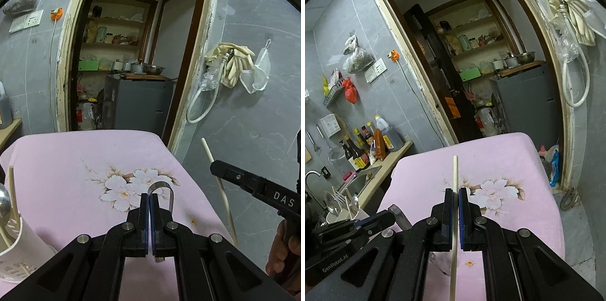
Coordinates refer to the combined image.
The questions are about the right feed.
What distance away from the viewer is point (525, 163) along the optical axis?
12.56 inches

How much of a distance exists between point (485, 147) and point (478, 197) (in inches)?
7.07

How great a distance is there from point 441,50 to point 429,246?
65.29 inches

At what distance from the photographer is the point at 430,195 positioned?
377 millimetres

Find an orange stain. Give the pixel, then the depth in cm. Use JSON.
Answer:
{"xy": [469, 263], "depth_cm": 17.7}

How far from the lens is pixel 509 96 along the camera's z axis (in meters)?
0.938

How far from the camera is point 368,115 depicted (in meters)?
0.833

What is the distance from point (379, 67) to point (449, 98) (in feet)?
3.022

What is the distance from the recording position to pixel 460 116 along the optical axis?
1.540 meters

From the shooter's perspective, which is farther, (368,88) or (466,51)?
(466,51)

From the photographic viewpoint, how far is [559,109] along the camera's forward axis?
647mm

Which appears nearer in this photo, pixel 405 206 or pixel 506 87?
pixel 405 206

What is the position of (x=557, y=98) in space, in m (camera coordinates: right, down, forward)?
(0.589, -0.307, 0.627)

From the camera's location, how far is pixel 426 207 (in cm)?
34.2

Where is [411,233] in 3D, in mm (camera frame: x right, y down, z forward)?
(-24, 45, 65)

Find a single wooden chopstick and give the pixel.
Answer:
(455, 171)

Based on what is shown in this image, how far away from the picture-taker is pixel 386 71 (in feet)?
2.115

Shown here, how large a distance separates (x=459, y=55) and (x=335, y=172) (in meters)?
1.956

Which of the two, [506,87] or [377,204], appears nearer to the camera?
[377,204]
